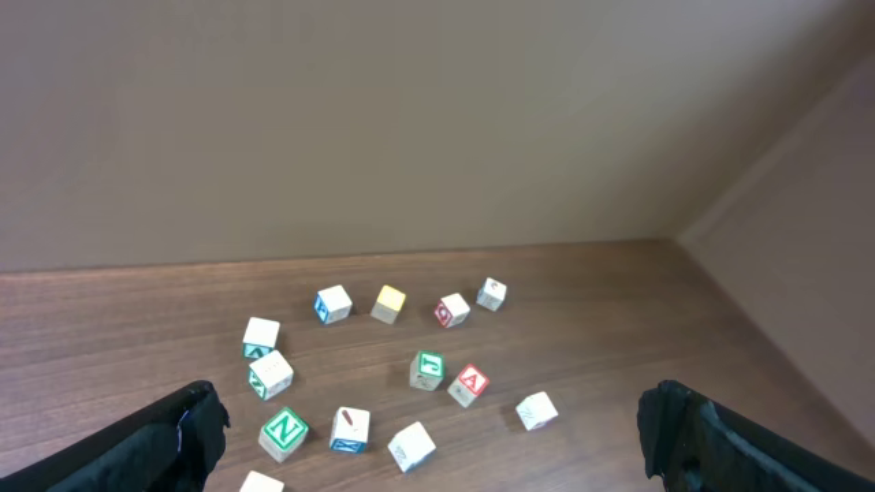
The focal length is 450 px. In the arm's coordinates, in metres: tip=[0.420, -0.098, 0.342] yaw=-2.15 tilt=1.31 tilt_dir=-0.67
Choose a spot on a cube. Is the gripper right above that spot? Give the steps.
Cube: at (412, 446)
Spot straight below the gripper: below the image
Error right in the image ≈ 0.092 m
Error up in the image ≈ 0.135 m
Image right, in the arm's axes = (cos(yaw), sin(yaw)) = (cos(-2.15), sin(-2.15)) = (-0.547, -0.837)
Image up, in the arm's axes = (-sin(yaw), cos(yaw)) = (0.837, -0.547)
Move = error right × image right + error up × image up = 0.092 × (-0.547, -0.837) + 0.135 × (0.837, -0.547) = (0.063, -0.151) m
Target = tip + move = (0.420, -0.098) + (0.063, -0.151) = (0.483, -0.249) m
Length of the move = √(0.063² + (-0.151)²) = 0.164 m
Lined up (within 0.02 m)? 0.164 ≥ 0.02, so no
